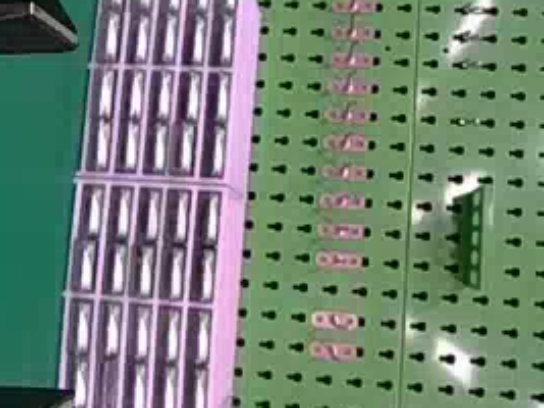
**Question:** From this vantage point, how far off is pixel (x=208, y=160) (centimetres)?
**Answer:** 62.3 cm.

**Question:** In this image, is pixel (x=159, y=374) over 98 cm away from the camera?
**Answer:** No.

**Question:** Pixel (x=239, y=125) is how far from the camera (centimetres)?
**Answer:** 67.8 cm.

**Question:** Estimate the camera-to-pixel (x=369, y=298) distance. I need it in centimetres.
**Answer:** 71.8 cm.

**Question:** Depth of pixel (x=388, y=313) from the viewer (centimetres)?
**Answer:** 71.2 cm.

